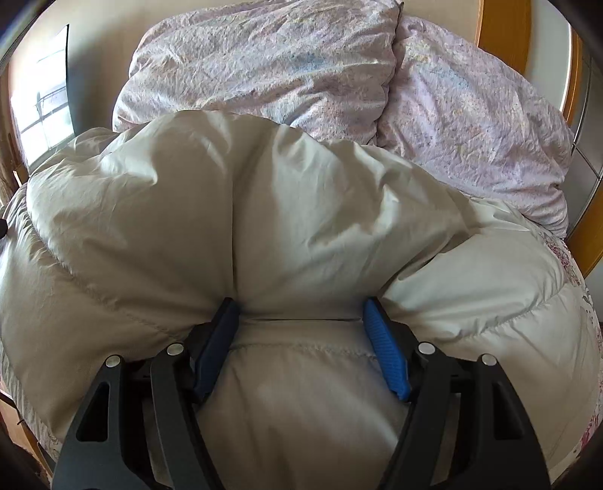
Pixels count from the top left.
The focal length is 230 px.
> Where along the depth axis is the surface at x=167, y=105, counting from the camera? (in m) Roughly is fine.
0.35
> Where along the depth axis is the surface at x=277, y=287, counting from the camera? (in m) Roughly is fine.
0.10
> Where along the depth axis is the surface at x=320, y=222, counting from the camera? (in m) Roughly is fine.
0.10
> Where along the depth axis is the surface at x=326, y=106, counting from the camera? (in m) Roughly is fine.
0.31
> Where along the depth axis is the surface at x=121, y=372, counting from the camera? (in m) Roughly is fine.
0.05
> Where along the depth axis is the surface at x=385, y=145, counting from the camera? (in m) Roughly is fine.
0.35
